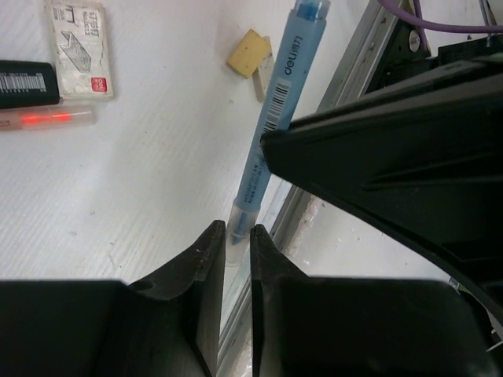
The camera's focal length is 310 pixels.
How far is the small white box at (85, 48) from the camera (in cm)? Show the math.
True size ≈ 2.9 cm
Edges: (54, 52), (107, 46)
Apparent size = √((107 - 54)² + (52 - 46)²) = 53 px
Distance from the camera = focal length · true size / apparent size = 310 · 2.9 / 53 = 17.0 cm
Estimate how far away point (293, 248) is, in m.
0.340
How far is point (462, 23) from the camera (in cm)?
52.4
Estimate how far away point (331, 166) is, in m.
0.102
